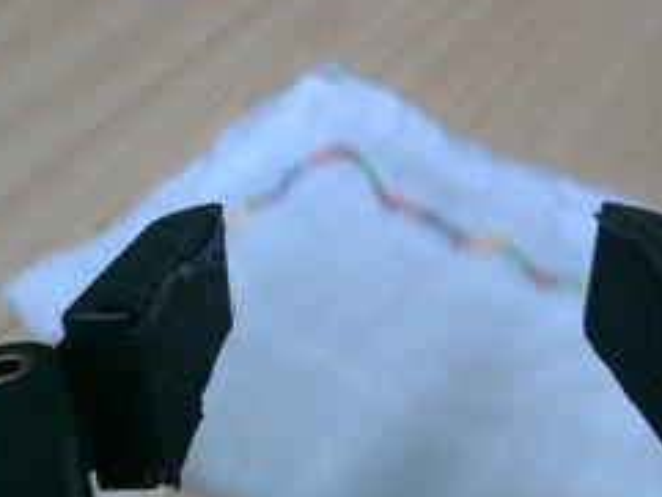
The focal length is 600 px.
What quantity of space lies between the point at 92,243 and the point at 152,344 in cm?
15.0

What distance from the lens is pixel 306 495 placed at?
0.160 metres

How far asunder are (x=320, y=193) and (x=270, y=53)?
79mm

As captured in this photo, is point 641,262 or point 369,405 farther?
point 369,405

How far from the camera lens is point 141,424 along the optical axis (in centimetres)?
7.5

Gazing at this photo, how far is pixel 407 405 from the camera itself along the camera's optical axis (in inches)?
6.73

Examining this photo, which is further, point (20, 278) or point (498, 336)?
point (20, 278)

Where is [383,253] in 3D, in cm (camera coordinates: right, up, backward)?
(1.8, -0.2, -19.9)

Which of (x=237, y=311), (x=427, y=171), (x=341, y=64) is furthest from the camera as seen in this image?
(x=341, y=64)

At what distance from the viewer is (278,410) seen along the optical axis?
0.174 meters

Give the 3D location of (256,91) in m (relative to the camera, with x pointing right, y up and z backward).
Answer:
(-0.029, 0.063, -0.246)

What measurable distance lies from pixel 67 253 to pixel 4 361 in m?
0.146

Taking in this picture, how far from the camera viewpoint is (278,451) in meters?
0.167

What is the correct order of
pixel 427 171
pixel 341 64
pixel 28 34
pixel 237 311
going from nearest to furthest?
pixel 237 311 < pixel 427 171 < pixel 341 64 < pixel 28 34

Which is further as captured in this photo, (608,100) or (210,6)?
(210,6)

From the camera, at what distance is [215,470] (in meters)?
0.166

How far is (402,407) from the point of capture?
0.171 metres

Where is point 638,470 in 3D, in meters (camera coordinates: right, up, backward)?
(0.084, -0.060, -0.154)

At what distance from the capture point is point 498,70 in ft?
0.792

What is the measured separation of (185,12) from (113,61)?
4.1 centimetres

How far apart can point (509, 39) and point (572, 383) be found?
0.500 feet

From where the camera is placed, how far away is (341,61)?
0.251 m

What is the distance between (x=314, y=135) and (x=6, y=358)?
16.9 cm
